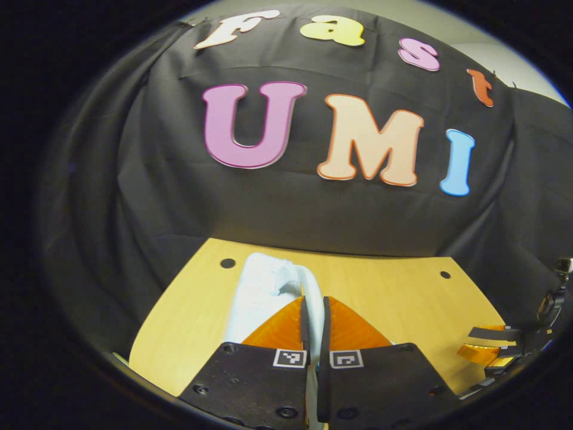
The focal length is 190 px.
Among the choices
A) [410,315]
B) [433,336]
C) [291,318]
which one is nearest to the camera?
[291,318]

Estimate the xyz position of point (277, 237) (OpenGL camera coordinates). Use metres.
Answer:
(-0.033, -0.093, -0.699)

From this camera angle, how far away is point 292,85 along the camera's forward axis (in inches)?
16.90

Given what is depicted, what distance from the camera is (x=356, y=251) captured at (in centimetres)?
69.8

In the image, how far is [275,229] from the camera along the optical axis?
0.681 meters

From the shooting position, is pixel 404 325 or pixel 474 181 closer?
pixel 404 325

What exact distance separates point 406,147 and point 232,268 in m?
0.713

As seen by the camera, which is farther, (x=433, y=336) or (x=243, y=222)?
(x=243, y=222)

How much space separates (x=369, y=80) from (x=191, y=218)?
2.716 ft

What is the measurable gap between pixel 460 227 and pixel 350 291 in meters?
0.619

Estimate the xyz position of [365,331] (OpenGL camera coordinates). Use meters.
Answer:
(0.040, -0.073, -0.079)

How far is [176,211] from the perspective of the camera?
2.245ft

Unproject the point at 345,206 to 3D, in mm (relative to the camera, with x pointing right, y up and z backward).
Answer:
(193, 31, -608)

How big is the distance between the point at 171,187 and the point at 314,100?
1.961 feet

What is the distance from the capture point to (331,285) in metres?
0.539

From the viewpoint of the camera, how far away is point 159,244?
74.5cm

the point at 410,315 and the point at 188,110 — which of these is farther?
the point at 188,110

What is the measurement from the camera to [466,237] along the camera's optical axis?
23.85 inches

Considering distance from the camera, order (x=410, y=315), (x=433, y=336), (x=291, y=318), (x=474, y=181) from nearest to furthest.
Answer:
(x=291, y=318) → (x=433, y=336) → (x=410, y=315) → (x=474, y=181)

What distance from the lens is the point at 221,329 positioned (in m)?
0.361

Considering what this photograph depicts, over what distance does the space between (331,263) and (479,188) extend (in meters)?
0.746

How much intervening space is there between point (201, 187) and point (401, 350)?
693mm

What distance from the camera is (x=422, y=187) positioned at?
1.760 feet
